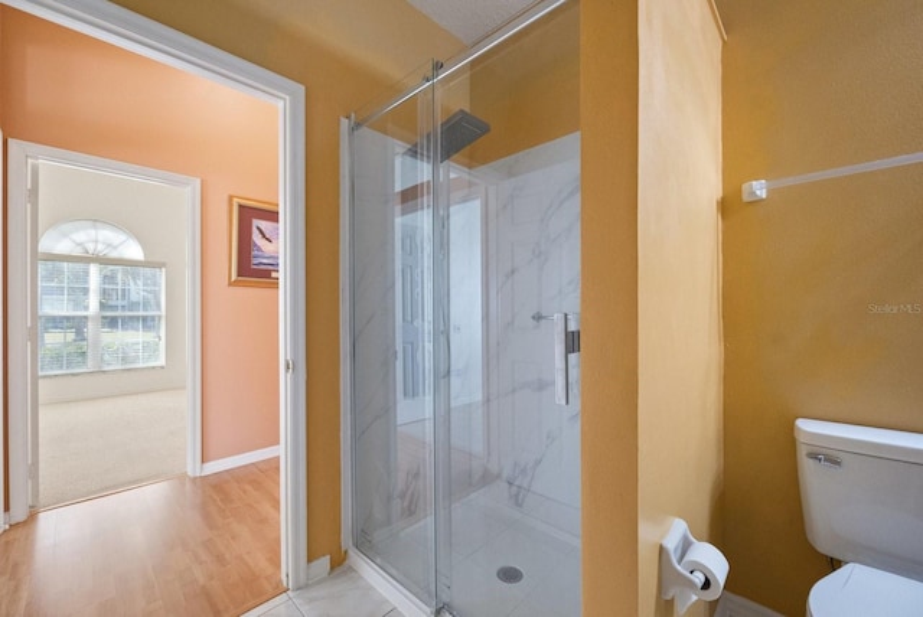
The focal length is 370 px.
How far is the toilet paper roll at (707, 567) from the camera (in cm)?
84.5
